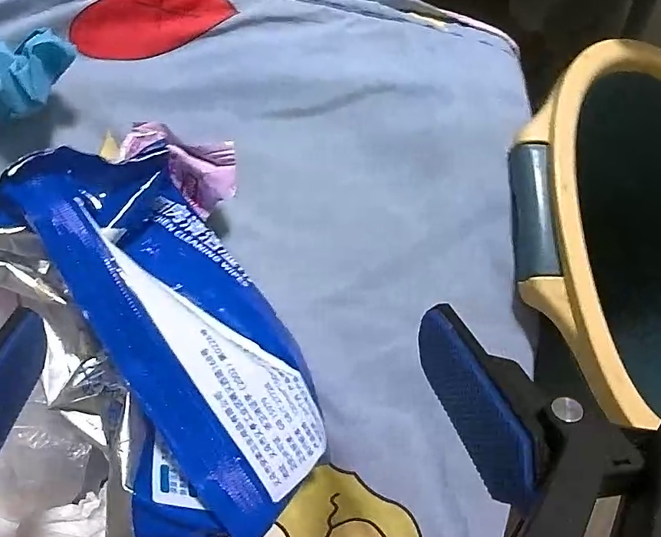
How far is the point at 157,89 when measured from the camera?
0.689 ft

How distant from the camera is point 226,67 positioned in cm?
21.6

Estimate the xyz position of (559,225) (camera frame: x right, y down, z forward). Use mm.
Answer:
(104, -15, 194)

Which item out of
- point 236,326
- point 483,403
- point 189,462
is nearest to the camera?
point 483,403

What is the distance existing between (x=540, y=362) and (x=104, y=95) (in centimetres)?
25.5

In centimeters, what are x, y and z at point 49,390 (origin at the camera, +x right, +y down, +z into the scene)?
(-9.1, 4.5, 13.5)

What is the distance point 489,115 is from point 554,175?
0.172ft

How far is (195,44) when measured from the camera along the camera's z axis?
0.22 metres

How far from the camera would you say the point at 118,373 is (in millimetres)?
118

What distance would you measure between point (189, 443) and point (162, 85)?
173 millimetres

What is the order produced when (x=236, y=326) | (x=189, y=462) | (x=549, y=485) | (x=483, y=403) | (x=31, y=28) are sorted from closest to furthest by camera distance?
1. (x=549, y=485)
2. (x=483, y=403)
3. (x=189, y=462)
4. (x=236, y=326)
5. (x=31, y=28)

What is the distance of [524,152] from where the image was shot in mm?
214

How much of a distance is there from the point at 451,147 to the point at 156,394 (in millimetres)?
175

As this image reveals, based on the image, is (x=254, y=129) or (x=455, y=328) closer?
(x=455, y=328)

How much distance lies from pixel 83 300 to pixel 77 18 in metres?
0.18

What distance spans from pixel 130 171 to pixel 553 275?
18.0 centimetres

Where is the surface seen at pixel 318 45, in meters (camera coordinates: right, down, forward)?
(-0.003, -0.114, 0.225)

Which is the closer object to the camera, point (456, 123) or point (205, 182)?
point (205, 182)

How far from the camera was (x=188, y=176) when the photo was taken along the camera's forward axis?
0.574ft

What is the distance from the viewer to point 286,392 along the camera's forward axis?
0.14m

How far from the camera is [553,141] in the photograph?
0.677 feet

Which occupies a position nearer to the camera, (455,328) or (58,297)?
(455,328)

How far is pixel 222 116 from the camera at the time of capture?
213 mm
